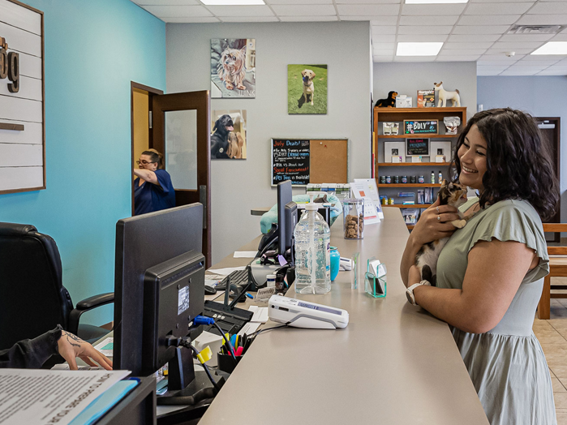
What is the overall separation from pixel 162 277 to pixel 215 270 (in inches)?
83.2

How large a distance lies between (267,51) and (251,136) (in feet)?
3.05

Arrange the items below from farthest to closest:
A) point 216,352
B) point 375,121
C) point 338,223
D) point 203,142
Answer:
point 375,121, point 203,142, point 338,223, point 216,352

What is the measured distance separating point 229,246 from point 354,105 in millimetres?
2062

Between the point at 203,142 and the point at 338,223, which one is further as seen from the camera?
the point at 203,142

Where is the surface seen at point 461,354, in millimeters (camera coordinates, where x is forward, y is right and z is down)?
(1832, 494, 399)

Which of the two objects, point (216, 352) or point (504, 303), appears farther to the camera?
point (216, 352)

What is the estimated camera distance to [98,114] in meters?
5.22

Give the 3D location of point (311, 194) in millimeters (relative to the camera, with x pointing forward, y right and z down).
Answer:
(4594, 197, -129)

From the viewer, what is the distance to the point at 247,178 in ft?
23.4

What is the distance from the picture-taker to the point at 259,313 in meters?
2.42

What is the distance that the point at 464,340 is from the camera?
1884 millimetres

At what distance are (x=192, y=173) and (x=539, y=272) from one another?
5.29 m

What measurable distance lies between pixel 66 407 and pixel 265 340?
44.9 inches

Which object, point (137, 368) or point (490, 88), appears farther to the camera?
point (490, 88)

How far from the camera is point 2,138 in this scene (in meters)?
3.77

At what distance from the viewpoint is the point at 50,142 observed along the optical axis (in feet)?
14.5

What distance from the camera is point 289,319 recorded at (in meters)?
1.90

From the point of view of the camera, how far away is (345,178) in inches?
281

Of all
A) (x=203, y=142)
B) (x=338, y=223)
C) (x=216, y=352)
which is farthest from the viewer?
(x=203, y=142)

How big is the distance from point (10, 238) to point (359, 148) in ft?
16.3

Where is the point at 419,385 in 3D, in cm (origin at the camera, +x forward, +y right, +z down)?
(144, 30, 38)

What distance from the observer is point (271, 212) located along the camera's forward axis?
4179 mm
